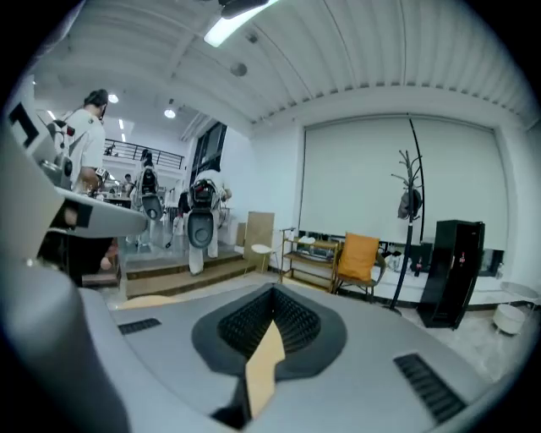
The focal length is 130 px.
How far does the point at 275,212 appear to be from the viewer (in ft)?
6.652

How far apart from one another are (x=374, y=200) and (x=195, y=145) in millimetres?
6894

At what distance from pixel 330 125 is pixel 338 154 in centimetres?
55.9

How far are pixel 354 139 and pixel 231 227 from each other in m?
2.617

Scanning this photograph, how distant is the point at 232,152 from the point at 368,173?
285.6 centimetres

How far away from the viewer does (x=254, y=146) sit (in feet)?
7.815

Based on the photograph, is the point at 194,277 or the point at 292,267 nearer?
the point at 194,277

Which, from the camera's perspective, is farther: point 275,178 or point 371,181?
point 275,178

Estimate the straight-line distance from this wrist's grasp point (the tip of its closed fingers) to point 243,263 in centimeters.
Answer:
208.6

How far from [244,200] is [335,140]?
6.207ft

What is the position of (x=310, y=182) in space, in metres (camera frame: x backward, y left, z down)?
(-1.886, -0.588, -0.571)

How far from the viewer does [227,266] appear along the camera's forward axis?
1827 mm

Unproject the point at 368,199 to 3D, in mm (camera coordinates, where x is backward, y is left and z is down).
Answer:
(-1396, -1232, -257)

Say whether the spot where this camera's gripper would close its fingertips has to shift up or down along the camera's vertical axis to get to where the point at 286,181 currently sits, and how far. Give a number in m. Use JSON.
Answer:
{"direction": "up", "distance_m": 0.645}

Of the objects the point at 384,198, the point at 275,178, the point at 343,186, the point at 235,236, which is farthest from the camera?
the point at 235,236

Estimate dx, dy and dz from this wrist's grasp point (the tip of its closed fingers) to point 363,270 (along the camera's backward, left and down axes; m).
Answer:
(-0.978, -0.922, 0.464)

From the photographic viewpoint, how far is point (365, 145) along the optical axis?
4.560 feet

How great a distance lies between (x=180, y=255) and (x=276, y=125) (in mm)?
2781

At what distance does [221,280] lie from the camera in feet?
5.066

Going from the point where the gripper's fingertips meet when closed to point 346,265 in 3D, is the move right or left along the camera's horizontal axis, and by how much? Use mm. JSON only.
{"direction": "right", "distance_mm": 771}

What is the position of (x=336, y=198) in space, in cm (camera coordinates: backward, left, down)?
(-165.3, -89.3, -29.0)

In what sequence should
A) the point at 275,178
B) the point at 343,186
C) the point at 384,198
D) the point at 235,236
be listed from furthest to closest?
the point at 235,236
the point at 275,178
the point at 343,186
the point at 384,198

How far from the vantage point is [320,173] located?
70.67 inches

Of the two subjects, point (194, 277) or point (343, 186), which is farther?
point (343, 186)

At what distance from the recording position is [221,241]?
2.630 metres

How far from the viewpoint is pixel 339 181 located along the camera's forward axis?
1.631 metres

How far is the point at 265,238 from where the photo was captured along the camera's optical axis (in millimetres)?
2095
